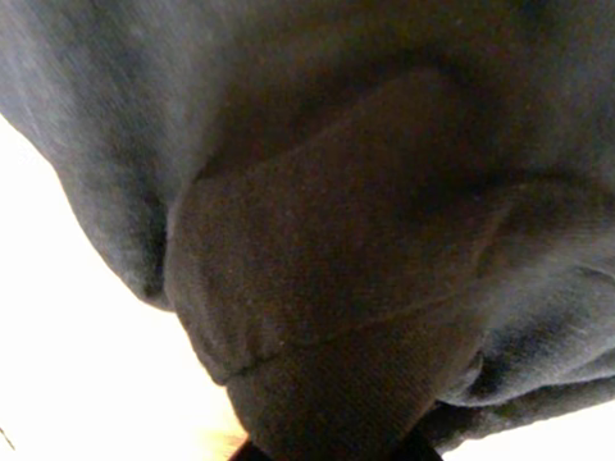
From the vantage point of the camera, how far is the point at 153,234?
0.13m

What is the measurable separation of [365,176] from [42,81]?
9.4cm

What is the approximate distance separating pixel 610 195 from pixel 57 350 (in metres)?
0.27

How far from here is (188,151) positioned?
0.380ft

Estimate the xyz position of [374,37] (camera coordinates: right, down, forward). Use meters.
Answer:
(0.015, -0.043, 0.092)

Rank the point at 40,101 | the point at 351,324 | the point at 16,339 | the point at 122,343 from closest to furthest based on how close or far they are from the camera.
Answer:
the point at 351,324
the point at 40,101
the point at 122,343
the point at 16,339

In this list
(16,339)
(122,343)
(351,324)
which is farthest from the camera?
(16,339)

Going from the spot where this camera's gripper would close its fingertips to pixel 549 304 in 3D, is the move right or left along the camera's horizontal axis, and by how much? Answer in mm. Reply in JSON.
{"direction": "right", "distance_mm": 53}

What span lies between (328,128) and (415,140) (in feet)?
0.07

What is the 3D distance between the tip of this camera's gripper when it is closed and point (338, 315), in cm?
1.7

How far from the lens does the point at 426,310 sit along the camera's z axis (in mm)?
90

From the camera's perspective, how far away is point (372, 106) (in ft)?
0.31

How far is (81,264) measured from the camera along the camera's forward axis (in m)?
0.19

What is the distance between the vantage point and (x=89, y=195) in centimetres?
13.2

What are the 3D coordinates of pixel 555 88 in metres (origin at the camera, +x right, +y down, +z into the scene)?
(0.057, -0.033, 0.090)

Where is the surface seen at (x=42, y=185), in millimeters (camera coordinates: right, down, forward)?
(-97, -17, 163)

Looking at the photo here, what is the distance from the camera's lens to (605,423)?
0.15m

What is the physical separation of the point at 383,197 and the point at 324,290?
0.081ft

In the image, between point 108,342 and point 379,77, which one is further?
point 108,342

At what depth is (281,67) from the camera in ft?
0.33

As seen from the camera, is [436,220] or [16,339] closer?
[436,220]

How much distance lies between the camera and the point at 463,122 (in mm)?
92

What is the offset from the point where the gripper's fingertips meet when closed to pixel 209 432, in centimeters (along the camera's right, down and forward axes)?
(-6.7, 8.7, 16.0)

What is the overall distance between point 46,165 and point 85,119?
0.05 meters

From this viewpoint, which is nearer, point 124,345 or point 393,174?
point 393,174

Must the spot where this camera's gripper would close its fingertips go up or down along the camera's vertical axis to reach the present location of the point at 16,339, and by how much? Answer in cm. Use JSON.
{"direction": "down", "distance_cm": 2.9}

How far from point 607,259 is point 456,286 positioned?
1.63 inches
